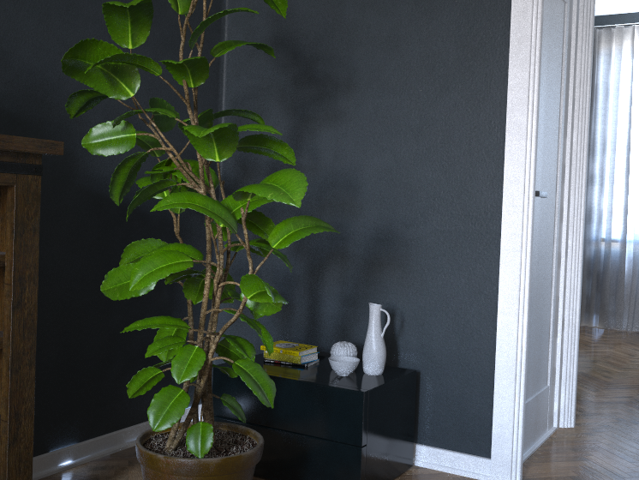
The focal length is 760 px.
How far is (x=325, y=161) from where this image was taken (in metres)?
3.27

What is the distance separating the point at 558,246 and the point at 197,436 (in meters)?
2.08

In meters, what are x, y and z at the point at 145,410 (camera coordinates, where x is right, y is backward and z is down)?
(-0.73, -3.21, 0.72)

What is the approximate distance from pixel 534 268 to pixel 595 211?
423cm

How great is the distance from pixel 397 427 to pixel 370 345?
322 millimetres

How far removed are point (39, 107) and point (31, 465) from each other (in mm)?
1214

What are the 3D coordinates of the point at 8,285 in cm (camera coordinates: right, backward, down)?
(-87, -211, 13)

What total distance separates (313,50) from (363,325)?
1203mm

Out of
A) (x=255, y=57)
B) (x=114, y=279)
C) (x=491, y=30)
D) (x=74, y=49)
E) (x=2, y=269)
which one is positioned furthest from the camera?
(x=255, y=57)

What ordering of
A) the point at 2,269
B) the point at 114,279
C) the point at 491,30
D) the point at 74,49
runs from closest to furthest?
the point at 74,49
the point at 2,269
the point at 114,279
the point at 491,30

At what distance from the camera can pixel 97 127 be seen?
241 cm

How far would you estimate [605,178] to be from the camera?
7058 mm

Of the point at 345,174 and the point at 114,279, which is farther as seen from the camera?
the point at 345,174

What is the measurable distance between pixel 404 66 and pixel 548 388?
1.62 meters

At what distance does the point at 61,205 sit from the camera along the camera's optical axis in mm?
2765

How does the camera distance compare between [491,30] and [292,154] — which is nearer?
[292,154]

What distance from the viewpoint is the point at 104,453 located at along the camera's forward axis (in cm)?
300

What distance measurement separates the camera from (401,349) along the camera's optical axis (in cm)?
310

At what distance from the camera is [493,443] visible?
9.43 ft

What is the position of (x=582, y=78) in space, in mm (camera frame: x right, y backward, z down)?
(1248, -3604, -768)

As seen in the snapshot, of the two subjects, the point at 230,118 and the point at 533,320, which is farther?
the point at 230,118

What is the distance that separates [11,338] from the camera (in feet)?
6.93

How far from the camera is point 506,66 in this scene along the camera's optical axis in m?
2.86
